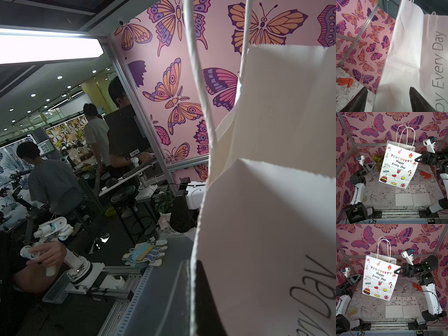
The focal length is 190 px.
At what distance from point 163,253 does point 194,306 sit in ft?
3.232

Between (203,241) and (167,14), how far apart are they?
2.453 ft

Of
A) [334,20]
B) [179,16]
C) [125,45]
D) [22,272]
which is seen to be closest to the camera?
[334,20]

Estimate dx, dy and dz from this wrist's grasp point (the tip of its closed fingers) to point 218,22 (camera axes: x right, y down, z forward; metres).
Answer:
(0.151, -0.486, 0.489)

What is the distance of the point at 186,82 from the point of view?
2.322ft

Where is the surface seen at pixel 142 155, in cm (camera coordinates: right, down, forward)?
(-13.6, -6.7, 106.7)

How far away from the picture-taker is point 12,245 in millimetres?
862

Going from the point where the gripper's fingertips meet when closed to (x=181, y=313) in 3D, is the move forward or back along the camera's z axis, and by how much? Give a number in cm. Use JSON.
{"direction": "back", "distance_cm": 3.1}

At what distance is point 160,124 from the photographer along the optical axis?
833mm

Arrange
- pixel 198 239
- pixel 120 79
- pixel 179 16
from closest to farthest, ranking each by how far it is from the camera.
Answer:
pixel 198 239 < pixel 179 16 < pixel 120 79

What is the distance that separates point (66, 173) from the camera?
8.775 ft

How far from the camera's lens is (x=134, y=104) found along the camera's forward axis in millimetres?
818

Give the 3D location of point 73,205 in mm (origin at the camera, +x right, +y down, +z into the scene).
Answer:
(-1220, 457, 2675)

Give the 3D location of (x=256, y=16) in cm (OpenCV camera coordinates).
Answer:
(27.0, -43.1, 53.8)

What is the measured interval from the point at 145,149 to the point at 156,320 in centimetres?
69.5

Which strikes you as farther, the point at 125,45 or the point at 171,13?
the point at 125,45

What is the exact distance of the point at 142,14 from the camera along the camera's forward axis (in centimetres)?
66.1

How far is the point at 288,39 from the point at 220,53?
0.210 m

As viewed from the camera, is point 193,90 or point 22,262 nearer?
point 193,90

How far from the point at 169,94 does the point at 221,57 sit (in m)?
0.234

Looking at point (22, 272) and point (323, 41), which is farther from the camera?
point (22, 272)

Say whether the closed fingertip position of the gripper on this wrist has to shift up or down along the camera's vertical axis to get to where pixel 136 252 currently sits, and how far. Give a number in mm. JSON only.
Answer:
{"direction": "down", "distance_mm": 372}

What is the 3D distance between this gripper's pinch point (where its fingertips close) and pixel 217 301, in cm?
2.3

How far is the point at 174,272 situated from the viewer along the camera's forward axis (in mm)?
866

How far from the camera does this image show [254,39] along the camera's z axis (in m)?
0.565

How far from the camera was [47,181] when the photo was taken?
8.059 ft

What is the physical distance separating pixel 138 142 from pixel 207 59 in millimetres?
509
